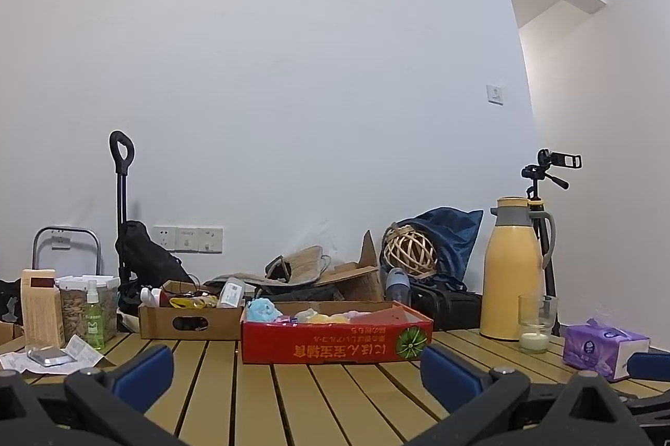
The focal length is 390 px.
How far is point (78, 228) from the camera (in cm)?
125.9
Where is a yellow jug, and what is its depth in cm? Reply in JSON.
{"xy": [514, 263], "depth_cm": 72.3}
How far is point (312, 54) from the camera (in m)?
1.38
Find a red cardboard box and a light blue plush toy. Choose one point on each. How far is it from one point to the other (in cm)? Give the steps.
Red cardboard box: at (267, 342), depth ≈ 61.3 cm
Light blue plush toy: at (261, 310), depth ≈ 68.1 cm
Offset in the image plane ≈ 4.6 cm
Depth offset = 68.1 - 61.3 = 6.8 cm
Straight-line distance = √(offset in the image plane² + depth offset²) = √(4.6² + 6.8²) = 8.2 cm
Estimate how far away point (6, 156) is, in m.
1.21
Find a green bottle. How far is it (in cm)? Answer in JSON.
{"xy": [94, 317], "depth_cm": 63.4}
